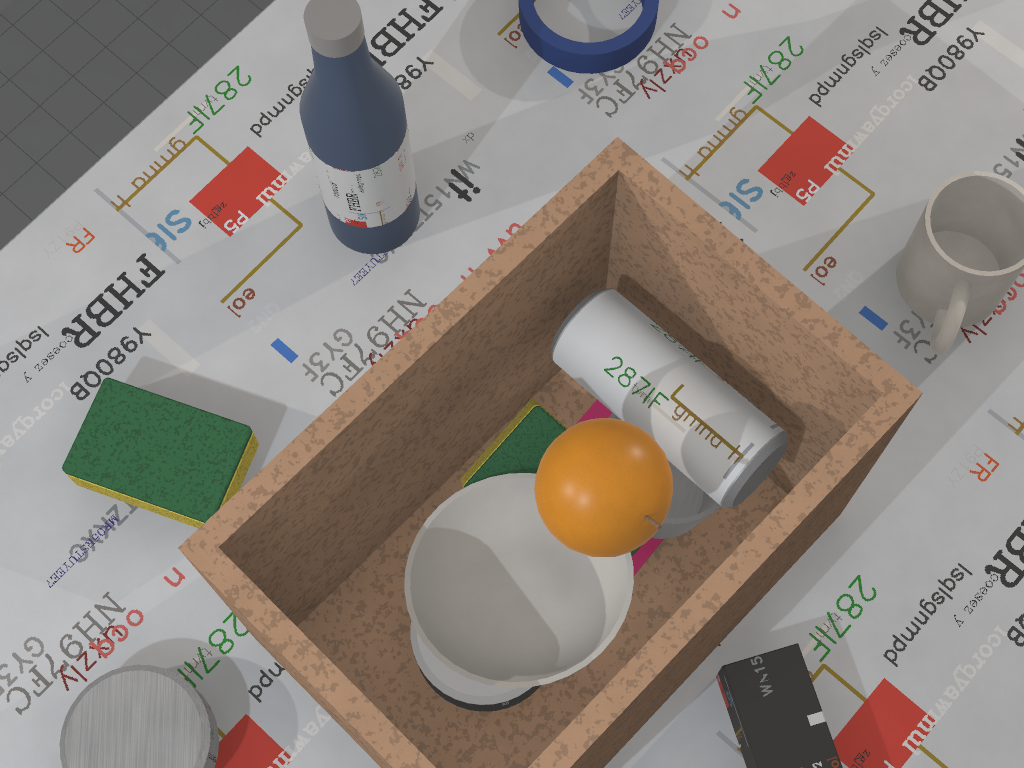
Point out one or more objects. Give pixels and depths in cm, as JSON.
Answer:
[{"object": "bottle", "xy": [357, 133], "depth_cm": 89.7}, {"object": "sponge", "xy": [159, 453], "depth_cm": 95.9}]

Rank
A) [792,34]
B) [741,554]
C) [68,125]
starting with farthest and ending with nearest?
1. [68,125]
2. [792,34]
3. [741,554]

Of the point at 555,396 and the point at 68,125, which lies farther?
the point at 68,125

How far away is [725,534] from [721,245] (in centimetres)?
23.6

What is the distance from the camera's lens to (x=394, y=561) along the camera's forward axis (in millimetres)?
963

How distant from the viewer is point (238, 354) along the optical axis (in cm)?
101.4

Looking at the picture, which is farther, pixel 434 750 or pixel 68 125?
pixel 68 125

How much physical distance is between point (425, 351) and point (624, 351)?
0.135 metres

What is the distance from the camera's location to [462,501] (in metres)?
0.837

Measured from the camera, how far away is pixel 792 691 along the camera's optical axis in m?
0.900

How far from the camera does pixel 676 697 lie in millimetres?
936

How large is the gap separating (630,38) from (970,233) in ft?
0.840

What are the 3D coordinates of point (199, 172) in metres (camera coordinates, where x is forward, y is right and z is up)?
(1.058, -0.207, 0.140)

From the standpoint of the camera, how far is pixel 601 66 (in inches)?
42.23

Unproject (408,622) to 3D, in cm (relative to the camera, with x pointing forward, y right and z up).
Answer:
(95.0, -6.2, -14.2)

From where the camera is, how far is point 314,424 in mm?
764

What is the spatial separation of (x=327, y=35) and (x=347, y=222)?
0.190 meters

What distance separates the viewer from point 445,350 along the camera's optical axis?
0.799 m
